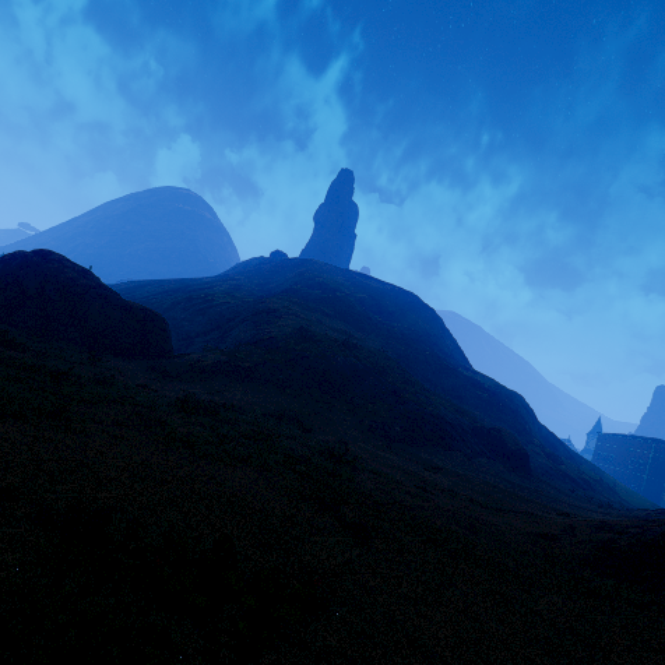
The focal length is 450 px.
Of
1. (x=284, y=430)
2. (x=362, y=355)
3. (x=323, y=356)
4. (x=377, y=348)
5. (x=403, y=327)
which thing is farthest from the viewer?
(x=403, y=327)

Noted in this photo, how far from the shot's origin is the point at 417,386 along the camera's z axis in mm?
39523

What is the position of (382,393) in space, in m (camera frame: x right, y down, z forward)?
(3.53, 4.39, 32.49)

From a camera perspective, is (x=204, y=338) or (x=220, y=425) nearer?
(x=220, y=425)

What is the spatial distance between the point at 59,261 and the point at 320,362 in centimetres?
1747

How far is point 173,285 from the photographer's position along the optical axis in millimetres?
68996

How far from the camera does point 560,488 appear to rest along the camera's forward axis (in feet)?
127

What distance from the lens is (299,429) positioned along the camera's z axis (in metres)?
18.0

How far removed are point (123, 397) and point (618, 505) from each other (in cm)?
5206

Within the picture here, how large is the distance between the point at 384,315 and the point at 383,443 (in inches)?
1811

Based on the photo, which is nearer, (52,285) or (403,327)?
(52,285)

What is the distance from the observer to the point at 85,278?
25.6 meters

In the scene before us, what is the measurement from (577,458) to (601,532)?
66743 millimetres

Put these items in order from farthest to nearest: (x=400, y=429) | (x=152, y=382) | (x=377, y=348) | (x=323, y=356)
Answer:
(x=377, y=348), (x=323, y=356), (x=400, y=429), (x=152, y=382)

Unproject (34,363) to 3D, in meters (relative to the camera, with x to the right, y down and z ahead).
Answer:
(-8.27, 0.86, 11.76)

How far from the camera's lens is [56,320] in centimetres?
2325

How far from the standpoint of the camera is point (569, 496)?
113ft

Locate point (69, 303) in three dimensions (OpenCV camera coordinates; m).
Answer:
(-14.58, -1.60, 23.76)

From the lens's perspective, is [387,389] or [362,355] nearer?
[387,389]

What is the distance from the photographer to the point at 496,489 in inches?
828

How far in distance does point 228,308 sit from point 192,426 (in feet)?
134

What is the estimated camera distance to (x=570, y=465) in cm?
5879

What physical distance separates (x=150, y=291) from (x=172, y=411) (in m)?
59.5
